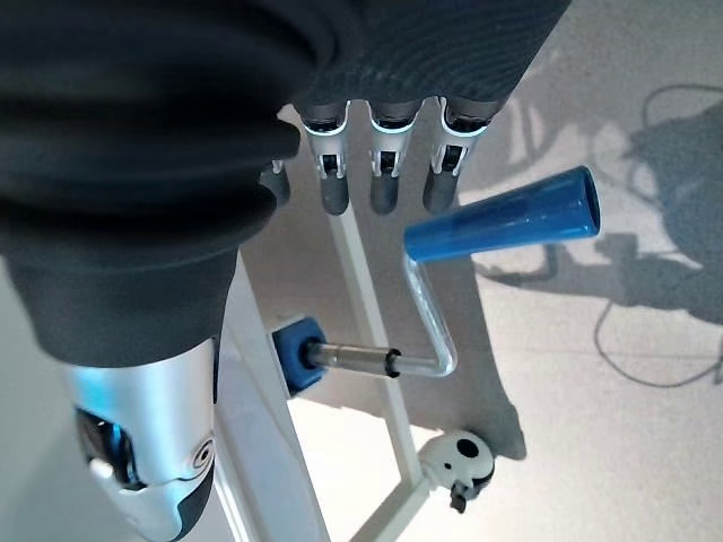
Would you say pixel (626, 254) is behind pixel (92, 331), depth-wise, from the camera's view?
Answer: yes
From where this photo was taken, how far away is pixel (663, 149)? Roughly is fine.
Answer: about 43 cm
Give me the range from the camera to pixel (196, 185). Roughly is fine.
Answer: about 6 cm
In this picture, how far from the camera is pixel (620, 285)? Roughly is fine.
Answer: about 49 cm
